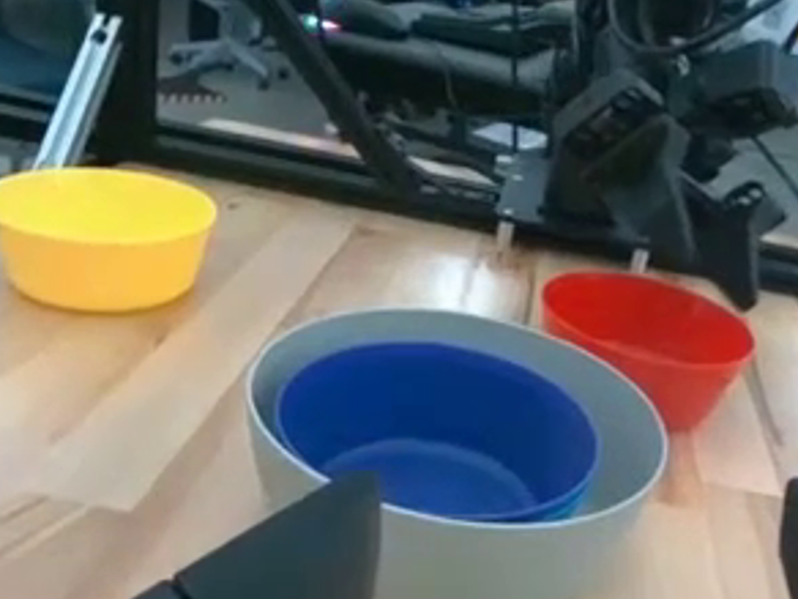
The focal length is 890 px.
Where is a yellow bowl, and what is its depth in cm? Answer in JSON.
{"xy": [99, 277], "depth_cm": 45.1}
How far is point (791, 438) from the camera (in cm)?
48.8
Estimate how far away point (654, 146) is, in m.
0.483
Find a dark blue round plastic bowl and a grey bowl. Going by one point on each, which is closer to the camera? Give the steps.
Dark blue round plastic bowl: pixel (433, 417), depth ~ 38.3 cm
Grey bowl: pixel (471, 573), depth ~ 28.7 cm
Comparison: 28.7 < 38.3
Closer to the camera: grey bowl
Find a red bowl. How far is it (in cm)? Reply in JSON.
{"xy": [676, 340], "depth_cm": 53.4}
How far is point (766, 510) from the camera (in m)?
0.420
